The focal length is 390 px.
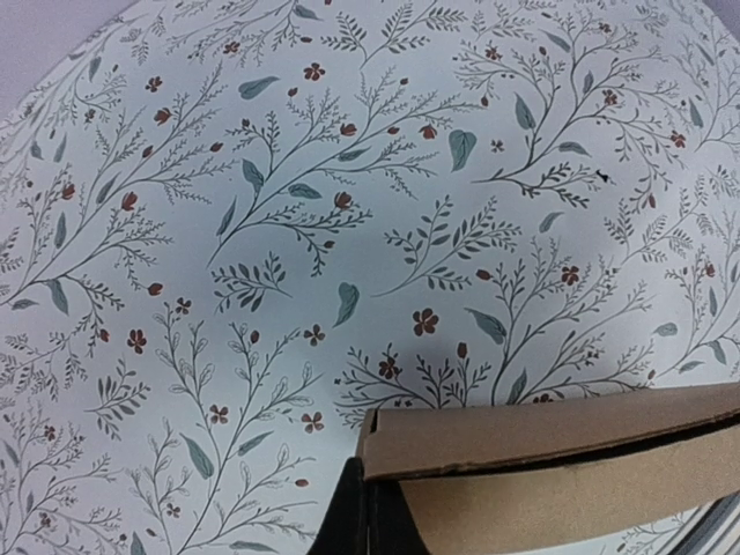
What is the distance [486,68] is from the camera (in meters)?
0.269

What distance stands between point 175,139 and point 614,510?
0.338 meters

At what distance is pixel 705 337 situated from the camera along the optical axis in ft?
0.751

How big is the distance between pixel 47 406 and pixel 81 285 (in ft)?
0.351

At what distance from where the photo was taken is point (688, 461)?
0.094 meters

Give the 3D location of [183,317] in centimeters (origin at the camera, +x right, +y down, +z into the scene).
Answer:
(-12.3, 3.0, 24.4)

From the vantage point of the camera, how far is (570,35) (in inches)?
10.85

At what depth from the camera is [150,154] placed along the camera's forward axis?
0.265m

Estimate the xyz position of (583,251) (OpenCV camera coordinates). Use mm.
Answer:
(149, -14, 243)

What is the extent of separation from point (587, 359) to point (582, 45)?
265 mm

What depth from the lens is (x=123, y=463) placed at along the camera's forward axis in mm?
227

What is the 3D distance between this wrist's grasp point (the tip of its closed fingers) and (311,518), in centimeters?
17.0

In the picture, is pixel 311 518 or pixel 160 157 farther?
pixel 160 157

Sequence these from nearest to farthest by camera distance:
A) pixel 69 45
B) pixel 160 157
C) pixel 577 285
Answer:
pixel 577 285 → pixel 160 157 → pixel 69 45

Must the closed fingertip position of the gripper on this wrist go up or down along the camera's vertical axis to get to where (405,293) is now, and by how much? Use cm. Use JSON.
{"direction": "up", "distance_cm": 4.0}

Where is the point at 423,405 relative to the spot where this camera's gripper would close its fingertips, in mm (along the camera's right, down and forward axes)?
(34, 29, 138)

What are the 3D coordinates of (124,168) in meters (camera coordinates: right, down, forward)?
(-0.192, -0.082, 0.265)

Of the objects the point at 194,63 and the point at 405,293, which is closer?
the point at 405,293

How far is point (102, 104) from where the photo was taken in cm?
27.8

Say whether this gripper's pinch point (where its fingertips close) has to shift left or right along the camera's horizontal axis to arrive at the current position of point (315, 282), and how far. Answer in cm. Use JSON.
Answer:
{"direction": "left", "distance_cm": 3.3}

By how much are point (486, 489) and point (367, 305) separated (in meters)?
0.155

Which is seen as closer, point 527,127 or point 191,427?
point 191,427

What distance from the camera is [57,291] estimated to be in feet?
0.820

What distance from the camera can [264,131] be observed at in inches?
10.41

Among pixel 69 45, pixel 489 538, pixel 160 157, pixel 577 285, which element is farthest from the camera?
pixel 69 45

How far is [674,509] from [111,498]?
34.3 centimetres

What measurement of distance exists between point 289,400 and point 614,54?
1.282 ft
